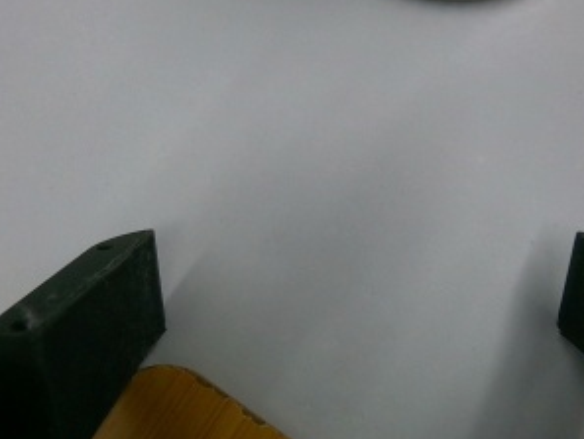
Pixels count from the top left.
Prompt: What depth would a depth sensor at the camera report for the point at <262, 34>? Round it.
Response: 5 inches

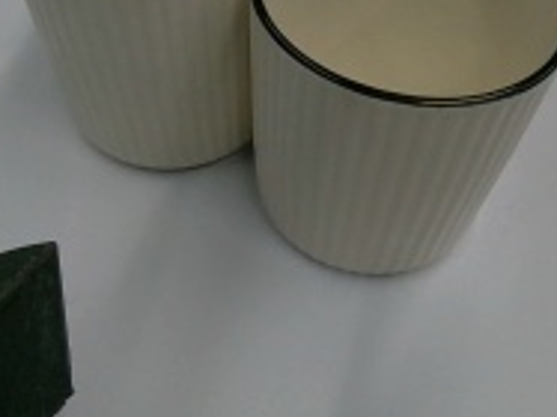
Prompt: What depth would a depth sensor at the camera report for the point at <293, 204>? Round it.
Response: 8 inches

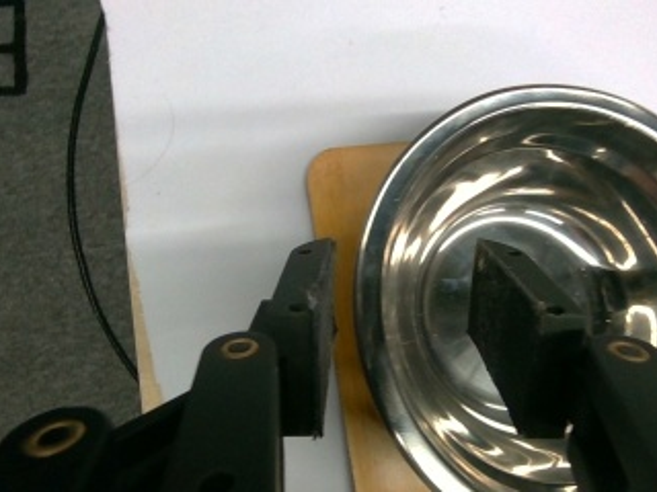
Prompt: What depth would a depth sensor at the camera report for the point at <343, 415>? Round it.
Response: 6 inches

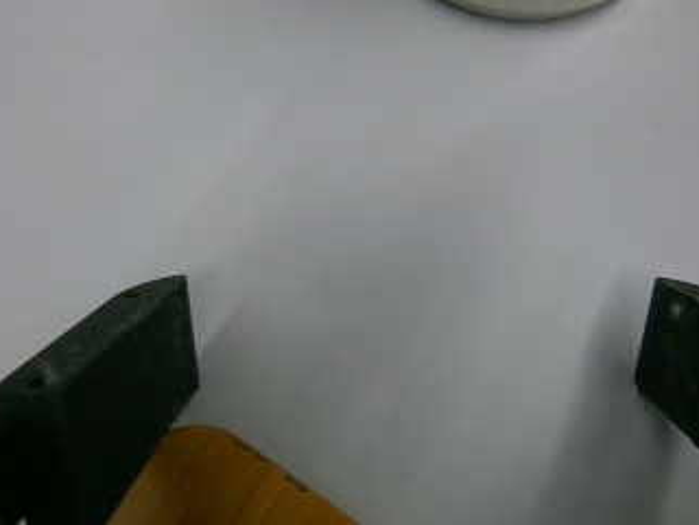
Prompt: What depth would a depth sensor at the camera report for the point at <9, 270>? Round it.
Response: 4 inches

